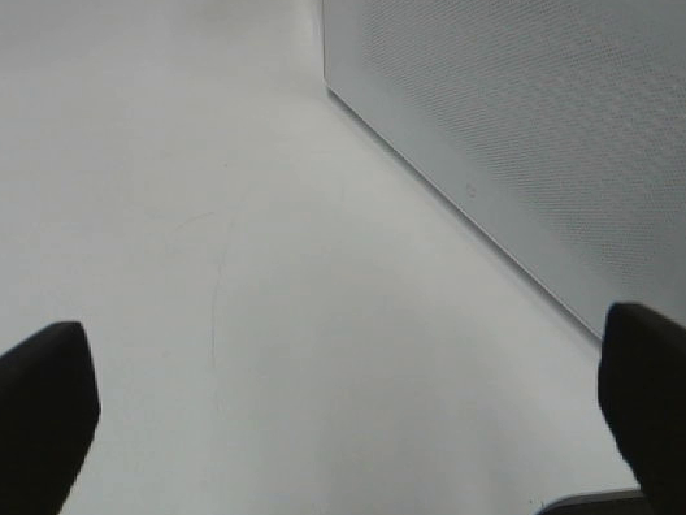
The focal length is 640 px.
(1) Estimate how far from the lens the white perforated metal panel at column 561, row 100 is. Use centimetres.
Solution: It's 32.3 cm away.
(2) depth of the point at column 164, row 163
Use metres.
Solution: The camera is 0.494 m from the point at column 164, row 163.
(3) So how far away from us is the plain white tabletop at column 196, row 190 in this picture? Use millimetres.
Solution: Maybe 478 mm.
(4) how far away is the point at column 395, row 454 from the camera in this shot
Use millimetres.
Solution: Approximately 363 mm.
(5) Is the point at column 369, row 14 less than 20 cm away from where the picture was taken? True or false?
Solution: False.
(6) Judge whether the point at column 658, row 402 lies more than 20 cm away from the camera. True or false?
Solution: False.
